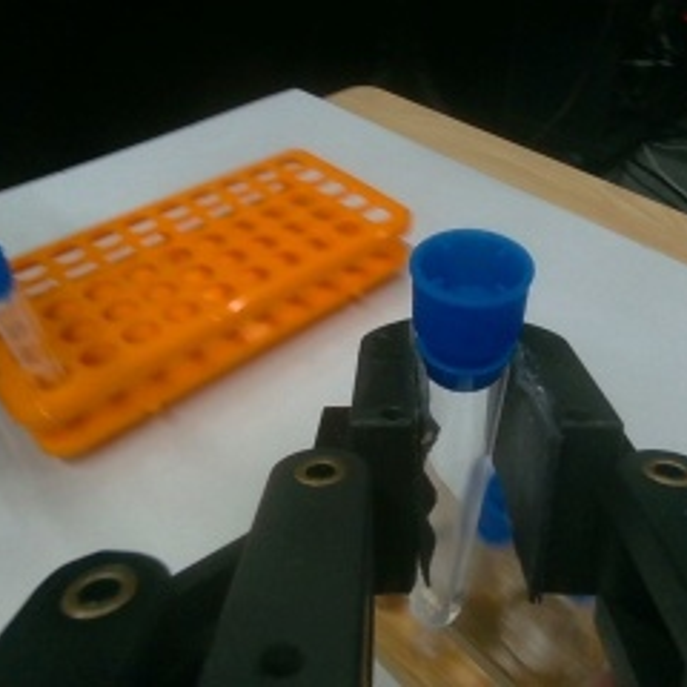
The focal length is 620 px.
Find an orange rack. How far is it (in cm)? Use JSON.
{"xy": [190, 281], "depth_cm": 33.6}
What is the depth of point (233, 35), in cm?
127.3
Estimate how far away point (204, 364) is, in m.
0.33
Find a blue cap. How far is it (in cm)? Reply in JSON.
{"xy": [470, 264], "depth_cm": 7.2}
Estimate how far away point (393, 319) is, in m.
0.39
